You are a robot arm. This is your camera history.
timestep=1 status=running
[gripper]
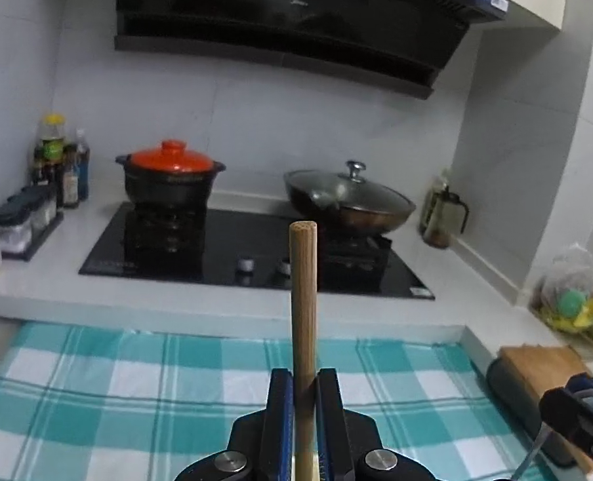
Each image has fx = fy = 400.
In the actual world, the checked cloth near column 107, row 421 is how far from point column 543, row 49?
approx. 124.3 centimeters
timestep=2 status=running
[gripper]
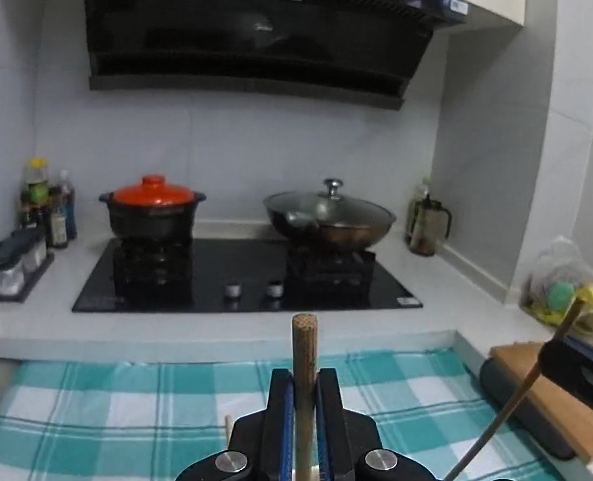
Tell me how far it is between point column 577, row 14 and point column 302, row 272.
approx. 98.1 centimeters
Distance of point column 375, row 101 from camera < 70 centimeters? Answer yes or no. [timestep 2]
no
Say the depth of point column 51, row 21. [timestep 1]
approx. 80.8 centimeters
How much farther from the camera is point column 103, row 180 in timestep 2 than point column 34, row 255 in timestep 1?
37.0 centimeters
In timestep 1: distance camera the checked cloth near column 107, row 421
approx. 46.3 centimeters
